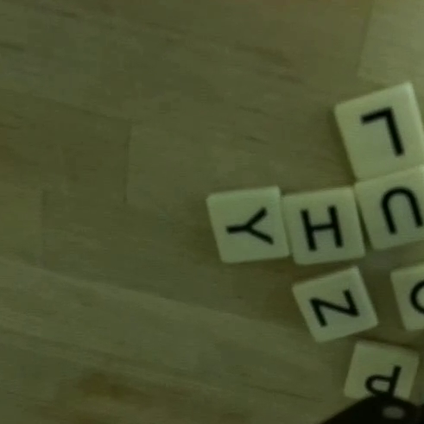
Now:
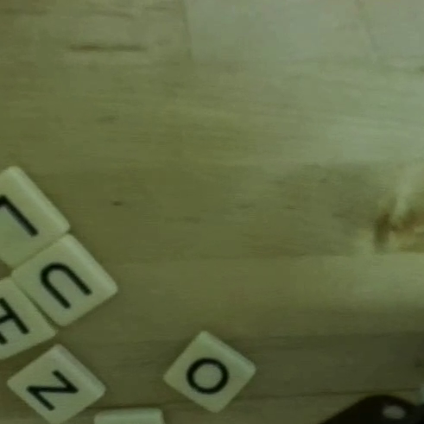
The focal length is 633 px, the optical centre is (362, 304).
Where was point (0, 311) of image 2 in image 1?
[325, 218]
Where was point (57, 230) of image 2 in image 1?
[421, 156]
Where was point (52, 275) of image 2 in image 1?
[394, 198]
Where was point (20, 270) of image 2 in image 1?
[365, 184]
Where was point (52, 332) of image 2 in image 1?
[363, 252]
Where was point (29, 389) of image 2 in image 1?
[312, 300]
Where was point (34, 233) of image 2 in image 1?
[399, 153]
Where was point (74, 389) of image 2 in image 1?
[355, 312]
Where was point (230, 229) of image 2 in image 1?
out of view
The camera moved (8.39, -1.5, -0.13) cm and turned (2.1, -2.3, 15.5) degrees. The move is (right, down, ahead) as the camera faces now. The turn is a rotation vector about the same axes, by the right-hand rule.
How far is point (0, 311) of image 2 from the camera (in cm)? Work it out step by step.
Match in image 1: (325, 218)
Lens distortion: small
Without the rotation = (325, 218) rotated by (-2.1, 2.3, -15.5) degrees = (332, 251)
Shift in x = 332 − 0 = 332 px
Pixels from centre = 332 − 362 = -30 px
Depth = (focal length × move right − pixels from centre × move ahead) ÷ shift = (633 × 8.39 − (-30) × (-0.13)) ÷ 332 = (5310.87 − 3.9) ÷ 332 = 5306.97 ÷ 332 = 16.0 cm
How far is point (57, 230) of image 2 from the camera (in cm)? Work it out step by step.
Match in image 1: (421, 156)
Lens distortion: small
Without the rotation = (421, 156) rotated by (-2.1, 2.3, -15.5) degrees = (407, 166)
Shift in x = 407 − 57 = 350 px
Pixels from centre = 407 − 362 = 45 px
Depth = (focal length × move right − pixels from centre × move ahead) ÷ shift = (633 × 8.39 − 45 × (-0.13)) ÷ 350 = (5310.87 − (-5.85)) ÷ 350 = 5316.72 ÷ 350 = 15.2 cm
